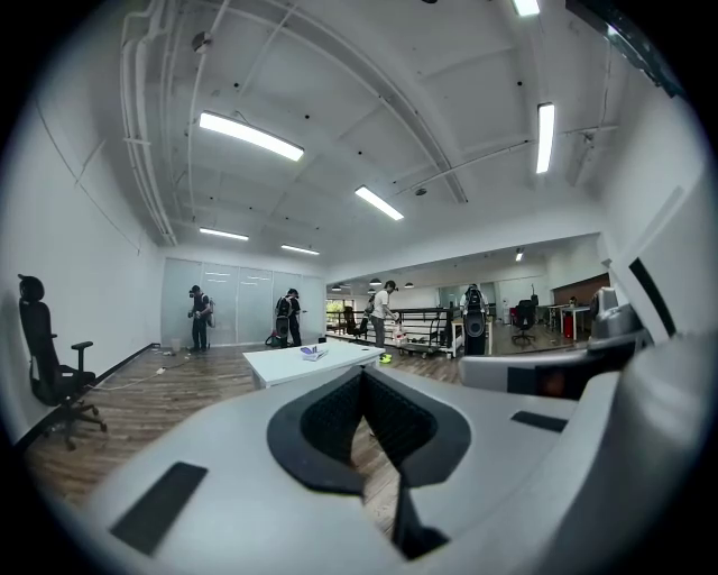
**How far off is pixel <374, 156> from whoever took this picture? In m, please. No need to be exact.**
2.5

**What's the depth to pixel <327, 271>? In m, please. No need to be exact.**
6.7

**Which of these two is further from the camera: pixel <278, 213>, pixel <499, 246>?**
pixel <278, 213>

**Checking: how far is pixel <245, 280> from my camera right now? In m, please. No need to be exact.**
4.6

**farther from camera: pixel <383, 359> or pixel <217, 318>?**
pixel <217, 318>

